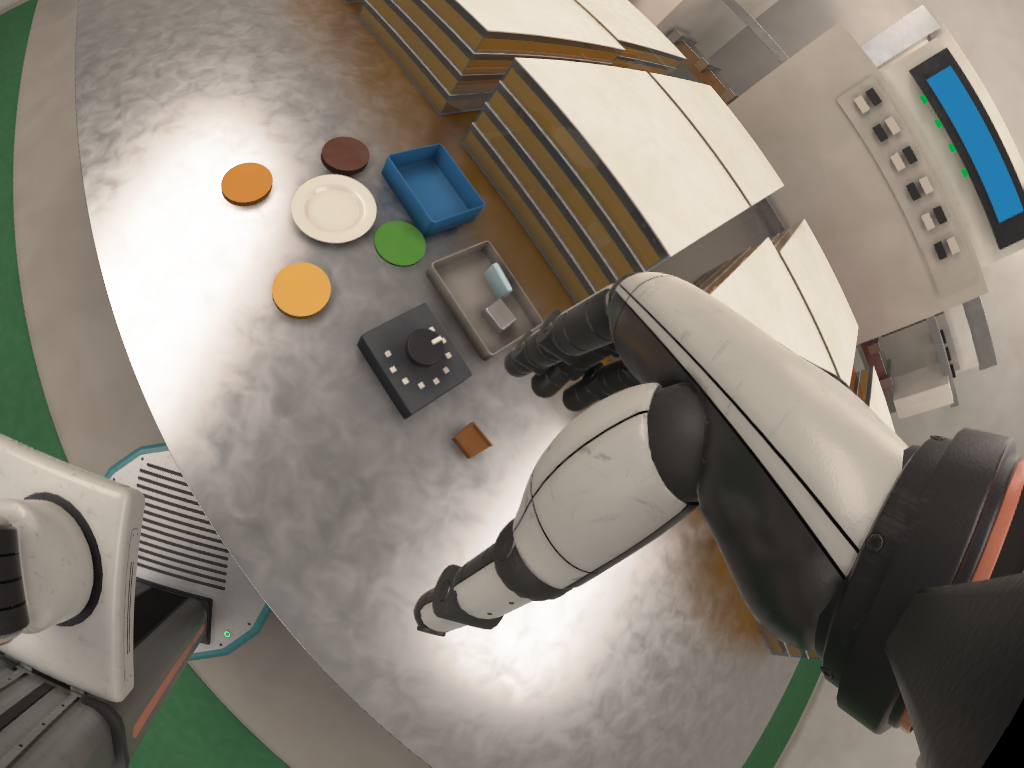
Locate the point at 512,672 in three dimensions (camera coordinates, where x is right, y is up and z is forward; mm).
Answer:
(1, -550, 692)

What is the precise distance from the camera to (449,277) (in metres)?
0.86

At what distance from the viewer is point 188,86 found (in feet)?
2.13

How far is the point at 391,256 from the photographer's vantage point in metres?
0.80

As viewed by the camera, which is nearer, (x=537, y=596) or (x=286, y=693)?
(x=537, y=596)

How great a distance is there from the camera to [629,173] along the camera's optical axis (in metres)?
0.79

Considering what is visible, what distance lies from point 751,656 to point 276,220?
68.17 inches

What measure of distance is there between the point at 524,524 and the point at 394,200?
885 millimetres

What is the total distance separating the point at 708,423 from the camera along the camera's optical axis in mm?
91

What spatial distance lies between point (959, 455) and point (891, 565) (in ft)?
0.08

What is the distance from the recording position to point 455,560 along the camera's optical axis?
2.330 feet

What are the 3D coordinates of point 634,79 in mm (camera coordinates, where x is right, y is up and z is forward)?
(359, 892, 1002)

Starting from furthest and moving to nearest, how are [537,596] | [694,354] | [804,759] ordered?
1. [804,759]
2. [537,596]
3. [694,354]

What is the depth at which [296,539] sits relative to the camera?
59.2cm

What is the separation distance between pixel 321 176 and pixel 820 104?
2.22 meters

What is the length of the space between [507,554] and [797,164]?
2.44m

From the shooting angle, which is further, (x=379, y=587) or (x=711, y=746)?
(x=711, y=746)

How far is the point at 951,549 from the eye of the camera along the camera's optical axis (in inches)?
1.41

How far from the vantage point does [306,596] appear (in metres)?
0.57

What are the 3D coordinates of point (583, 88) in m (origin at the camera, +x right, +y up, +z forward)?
(0.167, 0.689, 0.828)

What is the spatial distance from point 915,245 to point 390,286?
7.778ft

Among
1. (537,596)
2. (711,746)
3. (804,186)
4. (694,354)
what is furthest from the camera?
(804,186)

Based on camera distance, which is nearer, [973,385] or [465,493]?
[465,493]
